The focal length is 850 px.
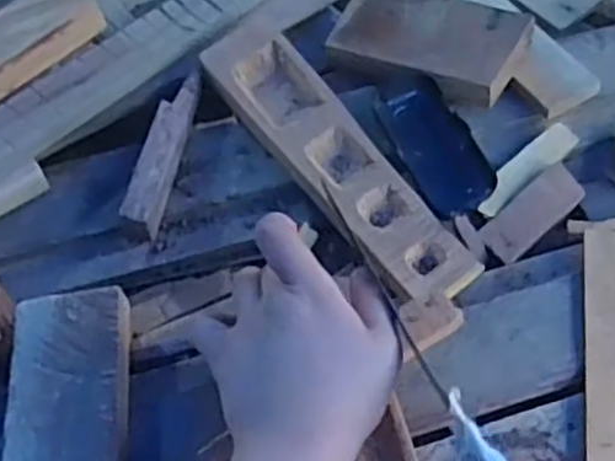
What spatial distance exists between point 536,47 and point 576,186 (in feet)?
0.416

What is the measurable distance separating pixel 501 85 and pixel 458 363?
0.222 meters

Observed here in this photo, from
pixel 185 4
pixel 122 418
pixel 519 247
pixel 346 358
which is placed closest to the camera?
pixel 346 358

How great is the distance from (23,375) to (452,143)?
324 mm

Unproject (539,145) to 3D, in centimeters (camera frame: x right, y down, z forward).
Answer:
(17.0, -6.3, 61.3)

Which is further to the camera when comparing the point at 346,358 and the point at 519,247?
the point at 519,247

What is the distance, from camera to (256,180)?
0.621m

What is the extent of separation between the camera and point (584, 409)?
0.510 metres

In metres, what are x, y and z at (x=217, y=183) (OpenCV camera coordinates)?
(-0.064, -0.034, 0.622)

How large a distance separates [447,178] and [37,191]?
0.289m

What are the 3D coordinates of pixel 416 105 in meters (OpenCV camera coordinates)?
(0.080, -0.092, 0.623)

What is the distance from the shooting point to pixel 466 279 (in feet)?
1.831

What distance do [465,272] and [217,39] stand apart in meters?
0.267

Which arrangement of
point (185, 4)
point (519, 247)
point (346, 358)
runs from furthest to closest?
point (185, 4) → point (519, 247) → point (346, 358)

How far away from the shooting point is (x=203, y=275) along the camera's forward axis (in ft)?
2.004

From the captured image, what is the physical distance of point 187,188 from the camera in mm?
616

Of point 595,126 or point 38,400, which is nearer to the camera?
point 38,400

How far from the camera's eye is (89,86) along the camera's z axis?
0.632 metres

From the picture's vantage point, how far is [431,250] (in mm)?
560

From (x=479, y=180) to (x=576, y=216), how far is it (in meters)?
0.077

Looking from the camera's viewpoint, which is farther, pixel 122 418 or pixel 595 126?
pixel 595 126

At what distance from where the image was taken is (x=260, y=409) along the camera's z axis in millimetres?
420

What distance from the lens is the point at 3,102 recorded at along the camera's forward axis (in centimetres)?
61.8
